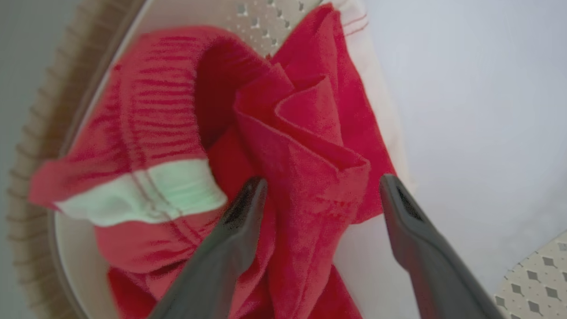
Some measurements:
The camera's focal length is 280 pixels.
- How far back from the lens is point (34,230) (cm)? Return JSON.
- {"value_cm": 11.0}
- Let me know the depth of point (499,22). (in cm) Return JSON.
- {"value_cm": 13.3}
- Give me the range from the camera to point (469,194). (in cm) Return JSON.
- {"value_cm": 15.5}
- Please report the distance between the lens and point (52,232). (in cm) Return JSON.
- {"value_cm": 11.5}
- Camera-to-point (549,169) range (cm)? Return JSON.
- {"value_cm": 13.5}
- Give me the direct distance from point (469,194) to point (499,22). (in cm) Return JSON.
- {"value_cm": 9.6}
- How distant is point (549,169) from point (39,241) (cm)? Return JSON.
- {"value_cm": 23.9}
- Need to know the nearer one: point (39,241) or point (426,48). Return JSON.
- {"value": "point (39,241)"}
